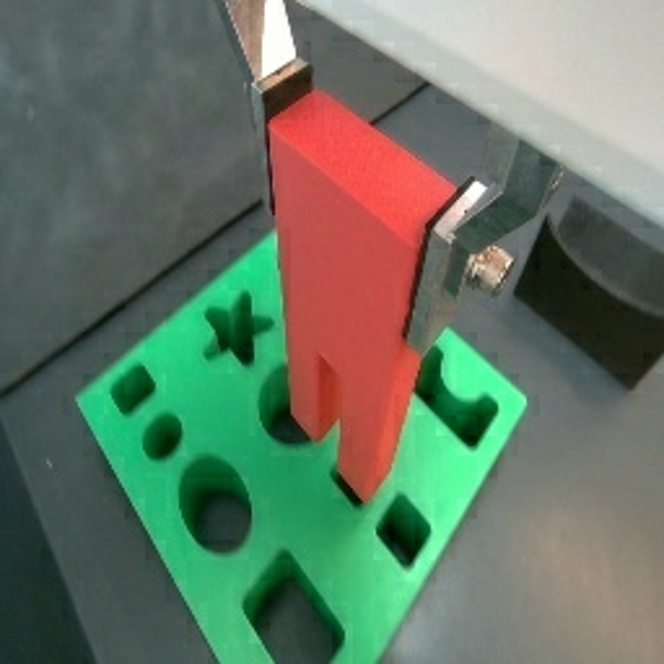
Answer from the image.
1. Answer this for the image: pixel x=556, y=374 closer to the camera than pixel x=496, y=551?
No.
2. Let me know the depth of pixel x=335, y=411. Use inches. Roughly is fine.
About 10 in.
3. Give me the range from the camera to pixel x=133, y=130. Use inches. Roughly is fine.
About 15 in.
